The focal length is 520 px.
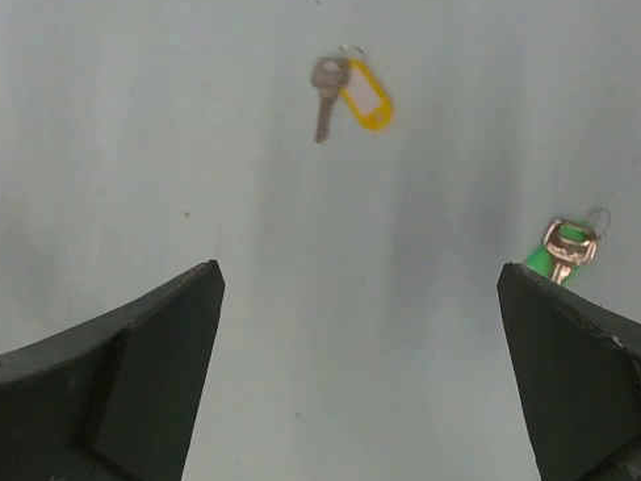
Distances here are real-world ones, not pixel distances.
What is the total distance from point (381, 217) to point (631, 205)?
0.135 metres

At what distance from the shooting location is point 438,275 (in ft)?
0.948

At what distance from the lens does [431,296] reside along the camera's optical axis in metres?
0.290

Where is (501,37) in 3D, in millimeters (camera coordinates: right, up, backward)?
(104, 117, -283)

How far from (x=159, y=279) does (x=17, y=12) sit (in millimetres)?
248

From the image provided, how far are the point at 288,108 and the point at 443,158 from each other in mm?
104

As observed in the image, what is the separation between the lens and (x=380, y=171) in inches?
11.94

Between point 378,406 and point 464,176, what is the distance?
0.141 metres

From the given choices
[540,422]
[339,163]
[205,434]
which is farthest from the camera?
[205,434]

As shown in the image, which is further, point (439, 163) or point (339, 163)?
point (339, 163)

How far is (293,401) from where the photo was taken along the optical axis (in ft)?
1.036

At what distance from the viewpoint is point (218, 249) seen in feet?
1.109

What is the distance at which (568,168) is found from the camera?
0.267m

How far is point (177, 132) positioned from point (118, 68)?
2.82 inches

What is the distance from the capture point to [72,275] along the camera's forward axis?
1.237 ft

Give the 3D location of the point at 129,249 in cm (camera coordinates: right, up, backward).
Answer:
(-12.9, -0.5, -36.2)

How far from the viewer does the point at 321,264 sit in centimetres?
31.4

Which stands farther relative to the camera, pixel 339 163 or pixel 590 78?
pixel 339 163

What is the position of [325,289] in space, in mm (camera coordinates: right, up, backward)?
(3, -29, -312)

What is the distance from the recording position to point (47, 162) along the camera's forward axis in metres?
0.391

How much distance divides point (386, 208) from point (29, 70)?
30.1cm

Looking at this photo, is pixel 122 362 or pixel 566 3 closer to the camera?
pixel 122 362

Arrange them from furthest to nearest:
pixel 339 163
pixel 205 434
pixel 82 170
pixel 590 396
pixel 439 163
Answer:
pixel 82 170, pixel 205 434, pixel 339 163, pixel 439 163, pixel 590 396
